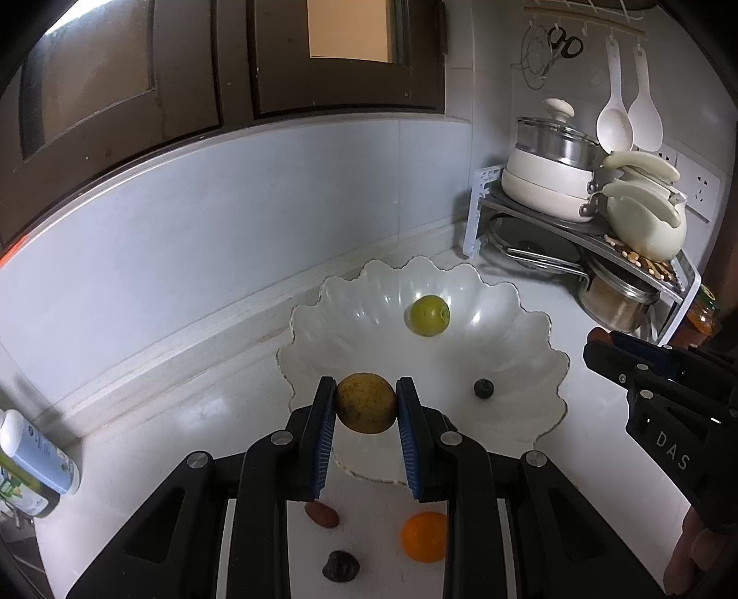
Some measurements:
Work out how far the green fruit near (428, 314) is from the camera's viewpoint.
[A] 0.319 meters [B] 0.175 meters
A
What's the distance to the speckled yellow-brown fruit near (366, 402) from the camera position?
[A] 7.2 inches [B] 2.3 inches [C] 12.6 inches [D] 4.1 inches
D
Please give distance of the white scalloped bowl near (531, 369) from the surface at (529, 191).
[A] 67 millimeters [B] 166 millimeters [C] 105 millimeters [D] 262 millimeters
D
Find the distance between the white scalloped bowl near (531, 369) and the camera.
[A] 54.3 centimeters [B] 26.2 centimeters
B
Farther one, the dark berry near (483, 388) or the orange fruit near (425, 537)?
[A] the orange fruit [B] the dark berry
B
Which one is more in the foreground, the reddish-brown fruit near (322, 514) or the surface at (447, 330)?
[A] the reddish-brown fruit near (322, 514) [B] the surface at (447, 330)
A
